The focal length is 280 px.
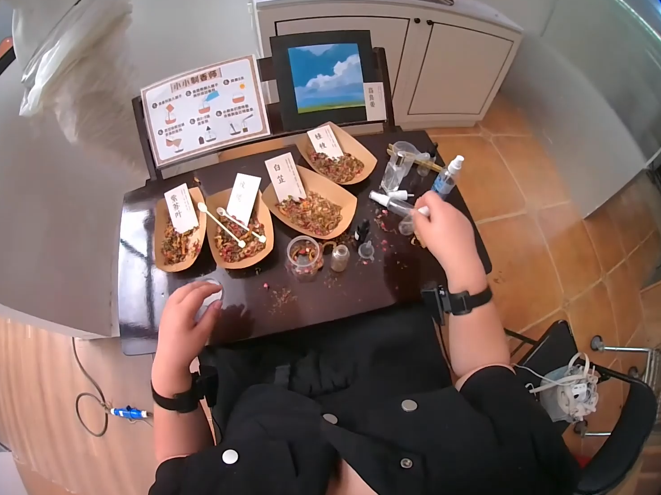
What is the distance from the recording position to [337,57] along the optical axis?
55.4cm

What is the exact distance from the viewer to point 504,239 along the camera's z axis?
131.5cm

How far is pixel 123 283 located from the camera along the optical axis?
169.5 centimetres

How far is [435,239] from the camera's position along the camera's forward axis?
386 mm

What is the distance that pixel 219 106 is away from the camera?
21.92 inches

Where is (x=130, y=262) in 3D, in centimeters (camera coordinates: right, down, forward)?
(-157.4, 11.5, 175.8)

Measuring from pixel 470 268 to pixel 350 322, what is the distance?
25.9cm

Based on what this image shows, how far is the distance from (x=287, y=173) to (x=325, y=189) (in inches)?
3.24

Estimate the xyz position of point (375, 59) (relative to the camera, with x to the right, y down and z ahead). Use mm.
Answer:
(122, -475, 572)

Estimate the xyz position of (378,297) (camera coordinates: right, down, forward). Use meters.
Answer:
(0.087, 0.091, 0.492)

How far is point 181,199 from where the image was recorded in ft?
1.692

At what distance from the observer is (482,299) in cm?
35.7

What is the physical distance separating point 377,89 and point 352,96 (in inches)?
2.79

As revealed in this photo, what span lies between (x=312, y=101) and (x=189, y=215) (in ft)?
1.269

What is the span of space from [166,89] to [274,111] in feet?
0.935

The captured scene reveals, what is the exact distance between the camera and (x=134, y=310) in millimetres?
1678

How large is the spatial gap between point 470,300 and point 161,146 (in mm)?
734

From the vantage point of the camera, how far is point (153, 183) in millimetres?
598
